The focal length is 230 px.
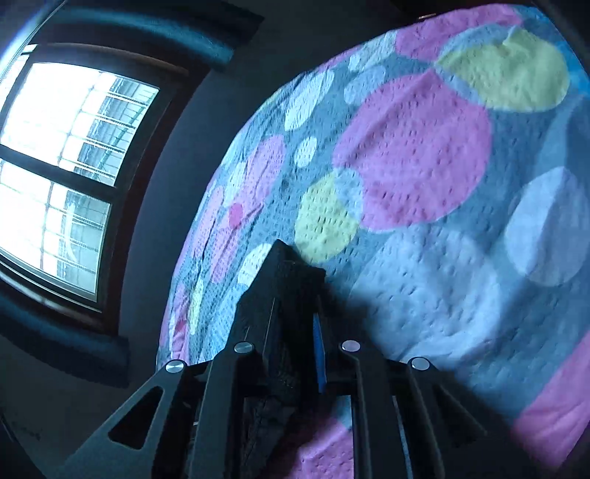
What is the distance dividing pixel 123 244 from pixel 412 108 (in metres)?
0.959

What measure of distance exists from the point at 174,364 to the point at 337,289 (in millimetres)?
96

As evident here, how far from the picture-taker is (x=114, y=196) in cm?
65.8

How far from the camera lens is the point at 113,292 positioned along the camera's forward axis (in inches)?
28.38

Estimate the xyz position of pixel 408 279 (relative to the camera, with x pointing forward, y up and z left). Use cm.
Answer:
(9.8, -1.5, -5.1)

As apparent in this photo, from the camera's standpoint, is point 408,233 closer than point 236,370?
No

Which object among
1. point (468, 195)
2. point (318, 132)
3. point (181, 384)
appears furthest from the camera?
point (318, 132)

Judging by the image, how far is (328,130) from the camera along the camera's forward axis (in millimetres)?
193

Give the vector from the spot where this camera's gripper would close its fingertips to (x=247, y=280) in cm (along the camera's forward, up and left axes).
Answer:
(9.0, 0.4, 5.2)

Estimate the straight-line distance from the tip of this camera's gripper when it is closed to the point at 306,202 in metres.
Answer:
0.091

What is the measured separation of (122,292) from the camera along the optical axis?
28.47 inches

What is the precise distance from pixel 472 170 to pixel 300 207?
0.134 m

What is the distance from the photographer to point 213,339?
0.814 ft

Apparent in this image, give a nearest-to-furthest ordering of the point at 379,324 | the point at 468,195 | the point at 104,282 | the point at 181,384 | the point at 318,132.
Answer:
the point at 181,384 < the point at 468,195 < the point at 379,324 < the point at 318,132 < the point at 104,282

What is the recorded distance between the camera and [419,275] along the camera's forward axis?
94mm

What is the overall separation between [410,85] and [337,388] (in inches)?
7.40

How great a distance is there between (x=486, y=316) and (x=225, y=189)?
412mm

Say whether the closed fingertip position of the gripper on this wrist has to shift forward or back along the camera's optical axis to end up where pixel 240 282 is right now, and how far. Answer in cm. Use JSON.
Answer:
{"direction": "forward", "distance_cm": 10.0}

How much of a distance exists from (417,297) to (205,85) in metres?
0.935

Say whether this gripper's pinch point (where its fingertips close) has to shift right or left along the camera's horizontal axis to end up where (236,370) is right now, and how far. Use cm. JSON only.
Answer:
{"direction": "left", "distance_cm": 2.2}

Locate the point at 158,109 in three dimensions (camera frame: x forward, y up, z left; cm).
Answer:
(64.7, 53.6, 55.1)

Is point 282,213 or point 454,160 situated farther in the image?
point 282,213

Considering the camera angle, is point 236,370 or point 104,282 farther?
point 104,282

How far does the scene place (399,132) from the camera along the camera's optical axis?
0.124 metres

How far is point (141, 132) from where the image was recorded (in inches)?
25.39

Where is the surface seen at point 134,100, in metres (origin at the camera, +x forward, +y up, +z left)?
(0.637, 0.636, 0.711)

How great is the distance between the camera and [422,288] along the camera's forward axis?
0.091 m
